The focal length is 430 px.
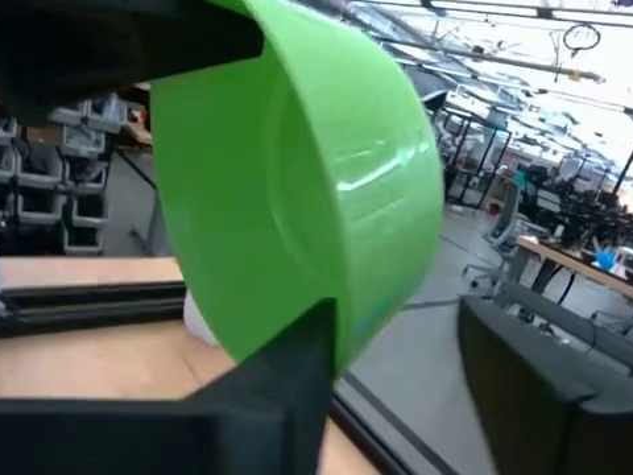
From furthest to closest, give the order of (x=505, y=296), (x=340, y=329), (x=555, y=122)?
(x=555, y=122)
(x=505, y=296)
(x=340, y=329)

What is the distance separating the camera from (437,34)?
15.301ft

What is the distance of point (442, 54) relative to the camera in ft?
15.269

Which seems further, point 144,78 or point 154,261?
point 154,261

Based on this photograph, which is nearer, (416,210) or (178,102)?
(416,210)

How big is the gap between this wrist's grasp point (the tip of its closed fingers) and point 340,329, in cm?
2.0

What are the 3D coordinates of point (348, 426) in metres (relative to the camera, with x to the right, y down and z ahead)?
(0.036, 0.211, 0.473)

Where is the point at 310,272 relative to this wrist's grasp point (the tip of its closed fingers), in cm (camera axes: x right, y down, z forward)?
(-2.2, -0.4, 7.5)

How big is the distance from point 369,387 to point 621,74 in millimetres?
3516

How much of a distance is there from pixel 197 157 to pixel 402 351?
2.434 m

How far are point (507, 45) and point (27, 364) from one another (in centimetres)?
490.6

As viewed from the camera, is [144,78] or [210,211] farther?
[210,211]

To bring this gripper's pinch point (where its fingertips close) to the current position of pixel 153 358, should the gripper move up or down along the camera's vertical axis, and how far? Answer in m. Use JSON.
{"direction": "down", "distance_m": 0.119}

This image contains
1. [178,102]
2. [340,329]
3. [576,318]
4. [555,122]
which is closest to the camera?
[340,329]

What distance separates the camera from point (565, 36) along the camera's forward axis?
3811 millimetres

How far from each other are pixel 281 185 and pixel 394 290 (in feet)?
0.321

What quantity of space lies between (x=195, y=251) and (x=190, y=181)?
30 millimetres

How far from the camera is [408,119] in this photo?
0.342ft

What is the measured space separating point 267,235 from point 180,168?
46 mm

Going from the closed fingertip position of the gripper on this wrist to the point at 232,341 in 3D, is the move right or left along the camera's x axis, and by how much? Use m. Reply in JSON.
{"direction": "left", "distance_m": 0.053}

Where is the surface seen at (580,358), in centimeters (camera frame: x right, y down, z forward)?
(4.5, 2.0, 6.8)

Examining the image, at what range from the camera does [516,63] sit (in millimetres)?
4200

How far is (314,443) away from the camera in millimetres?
79

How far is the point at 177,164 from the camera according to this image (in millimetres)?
184

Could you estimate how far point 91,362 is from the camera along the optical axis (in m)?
0.467

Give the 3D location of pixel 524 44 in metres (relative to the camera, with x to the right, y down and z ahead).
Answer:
(2.094, -1.951, 4.136)

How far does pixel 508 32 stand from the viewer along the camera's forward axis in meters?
4.228
